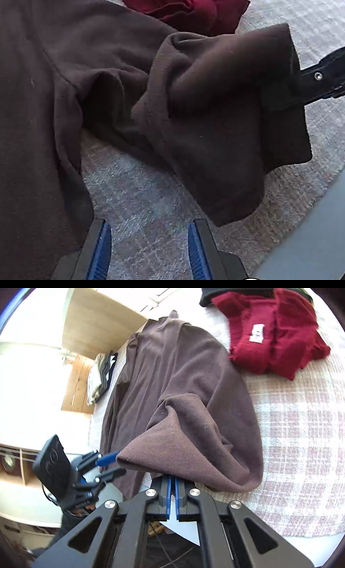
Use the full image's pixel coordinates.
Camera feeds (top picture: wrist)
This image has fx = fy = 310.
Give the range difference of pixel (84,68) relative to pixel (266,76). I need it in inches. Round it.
The depth gap between pixel (266,76) and the farther pixel (84,68) is 2 inches.

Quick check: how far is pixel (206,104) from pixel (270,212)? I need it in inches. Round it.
In the real scene, pixel (206,104) and pixel (270,212) are separated by 4 inches, point to point.

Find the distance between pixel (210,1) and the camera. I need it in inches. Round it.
Looking through the camera, pixel (210,1) is about 11 inches away.

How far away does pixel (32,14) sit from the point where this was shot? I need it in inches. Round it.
The distance between the lens and pixel (32,14) is 9 inches.

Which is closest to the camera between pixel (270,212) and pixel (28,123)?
Comparing pixel (270,212) and pixel (28,123), the smaller distance from the camera belongs to pixel (28,123).

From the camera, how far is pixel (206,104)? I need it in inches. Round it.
In camera coordinates, pixel (206,104) has a depth of 7 inches.

